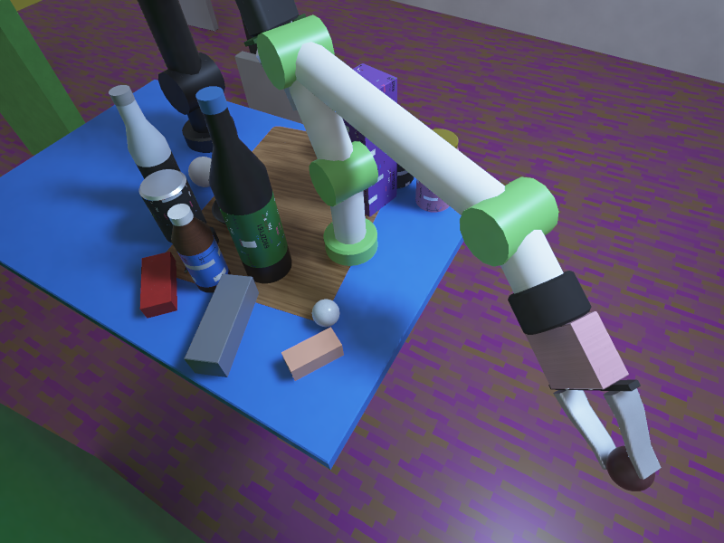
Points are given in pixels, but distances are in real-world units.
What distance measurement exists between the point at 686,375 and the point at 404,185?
4.456 feet

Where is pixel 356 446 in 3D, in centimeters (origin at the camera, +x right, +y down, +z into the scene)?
(-1.9, 56.8, 143.9)

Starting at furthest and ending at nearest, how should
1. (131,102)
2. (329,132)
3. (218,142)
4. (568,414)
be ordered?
(131,102)
(329,132)
(218,142)
(568,414)

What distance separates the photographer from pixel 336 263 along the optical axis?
72.1cm

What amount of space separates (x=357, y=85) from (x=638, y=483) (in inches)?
19.13

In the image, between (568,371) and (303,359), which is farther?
(303,359)

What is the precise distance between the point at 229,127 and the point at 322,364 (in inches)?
12.73

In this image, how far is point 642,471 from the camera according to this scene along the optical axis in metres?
0.39

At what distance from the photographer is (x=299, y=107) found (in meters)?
0.57

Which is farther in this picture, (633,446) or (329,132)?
(329,132)

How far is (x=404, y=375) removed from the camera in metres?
1.58

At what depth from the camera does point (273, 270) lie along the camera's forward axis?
2.244 ft

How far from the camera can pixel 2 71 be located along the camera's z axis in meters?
1.98

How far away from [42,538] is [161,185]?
1.568ft

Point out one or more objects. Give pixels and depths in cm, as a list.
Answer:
- bottle (196, 248): 62.1 cm
- can (167, 195): 68.4 cm
- ball (200, 171): 81.7 cm

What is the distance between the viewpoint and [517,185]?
1.465ft

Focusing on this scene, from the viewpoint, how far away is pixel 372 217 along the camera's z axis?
0.78 metres

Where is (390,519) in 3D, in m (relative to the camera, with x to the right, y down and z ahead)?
(0.084, 0.727, 1.304)
